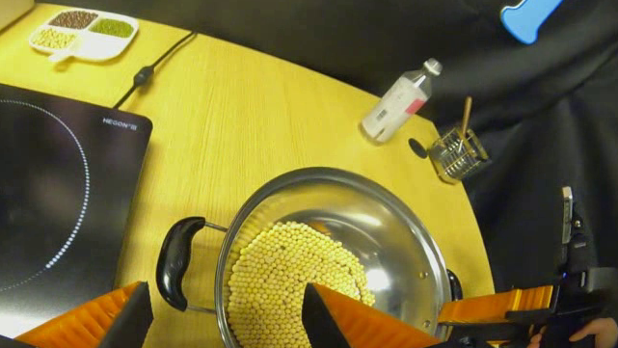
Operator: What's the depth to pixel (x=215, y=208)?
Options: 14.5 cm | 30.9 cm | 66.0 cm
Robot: 30.9 cm
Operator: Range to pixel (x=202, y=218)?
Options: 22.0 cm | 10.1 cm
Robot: 22.0 cm
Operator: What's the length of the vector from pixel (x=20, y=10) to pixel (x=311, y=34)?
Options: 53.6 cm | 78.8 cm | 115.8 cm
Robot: 53.6 cm
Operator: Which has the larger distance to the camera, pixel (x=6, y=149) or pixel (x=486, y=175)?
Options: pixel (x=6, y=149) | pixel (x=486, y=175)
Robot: pixel (x=486, y=175)
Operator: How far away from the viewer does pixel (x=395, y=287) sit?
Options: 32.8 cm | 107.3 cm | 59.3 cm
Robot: 32.8 cm
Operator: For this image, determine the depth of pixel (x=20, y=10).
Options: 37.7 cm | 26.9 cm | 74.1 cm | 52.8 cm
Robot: 26.9 cm
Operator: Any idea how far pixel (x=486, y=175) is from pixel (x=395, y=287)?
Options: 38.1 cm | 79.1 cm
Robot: 79.1 cm
